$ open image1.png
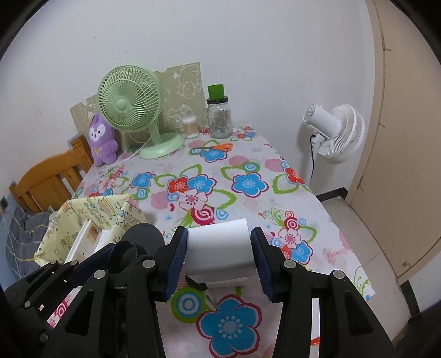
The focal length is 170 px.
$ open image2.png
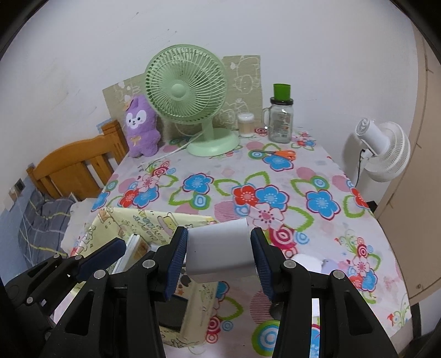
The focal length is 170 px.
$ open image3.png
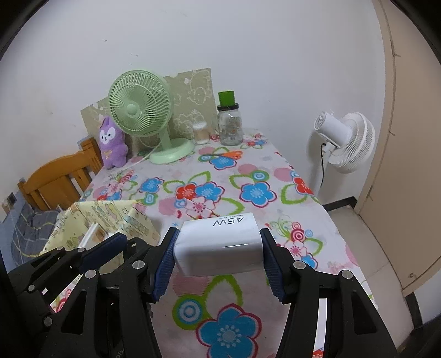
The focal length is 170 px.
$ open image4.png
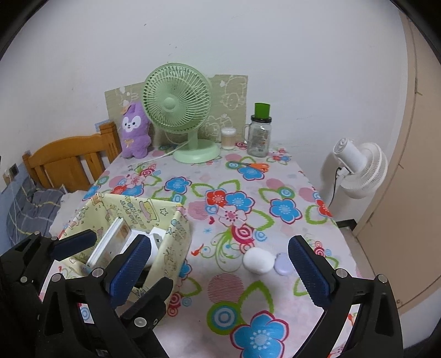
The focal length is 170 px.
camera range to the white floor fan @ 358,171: 0.56m
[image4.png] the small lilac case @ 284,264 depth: 0.26m
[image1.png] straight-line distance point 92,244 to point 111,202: 0.12m
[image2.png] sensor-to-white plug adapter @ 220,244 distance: 0.10m
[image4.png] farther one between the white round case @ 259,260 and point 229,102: point 229,102
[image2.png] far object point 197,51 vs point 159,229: point 197,51
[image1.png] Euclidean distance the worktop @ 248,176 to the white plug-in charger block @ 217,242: 0.31m
